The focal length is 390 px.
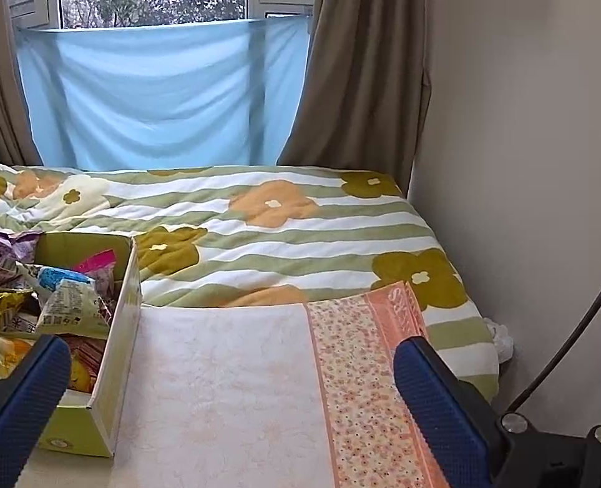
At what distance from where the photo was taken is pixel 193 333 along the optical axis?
0.534m

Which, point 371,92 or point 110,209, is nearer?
point 110,209

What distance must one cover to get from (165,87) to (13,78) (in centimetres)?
68.7

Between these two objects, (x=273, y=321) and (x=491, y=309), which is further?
(x=491, y=309)

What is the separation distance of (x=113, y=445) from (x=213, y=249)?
69.2 cm

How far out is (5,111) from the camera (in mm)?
1212

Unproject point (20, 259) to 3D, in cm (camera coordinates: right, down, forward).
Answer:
(-37.4, 2.5, 41.8)

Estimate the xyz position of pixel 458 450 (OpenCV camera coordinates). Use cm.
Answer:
(4.2, 5.1, 8.0)

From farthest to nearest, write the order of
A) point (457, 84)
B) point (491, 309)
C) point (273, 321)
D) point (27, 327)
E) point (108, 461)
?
point (457, 84) → point (491, 309) → point (273, 321) → point (27, 327) → point (108, 461)

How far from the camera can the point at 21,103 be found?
4.084 feet

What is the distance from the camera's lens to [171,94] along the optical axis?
1.482m

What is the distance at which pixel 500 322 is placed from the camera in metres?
0.986

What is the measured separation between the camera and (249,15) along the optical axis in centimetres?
137.9

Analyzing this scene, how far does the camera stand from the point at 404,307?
0.588m

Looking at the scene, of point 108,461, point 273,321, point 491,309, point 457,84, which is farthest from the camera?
point 457,84

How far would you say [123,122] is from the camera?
59.02 inches

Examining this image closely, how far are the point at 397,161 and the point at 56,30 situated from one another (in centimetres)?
158.5

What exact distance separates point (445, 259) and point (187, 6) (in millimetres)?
1360

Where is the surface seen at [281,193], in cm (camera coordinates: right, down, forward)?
(-6.1, -17.0, 127.9)

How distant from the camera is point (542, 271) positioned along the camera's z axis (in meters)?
0.830

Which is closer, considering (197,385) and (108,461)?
(108,461)

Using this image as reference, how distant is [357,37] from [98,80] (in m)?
1.099

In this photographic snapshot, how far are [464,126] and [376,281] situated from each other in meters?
0.645
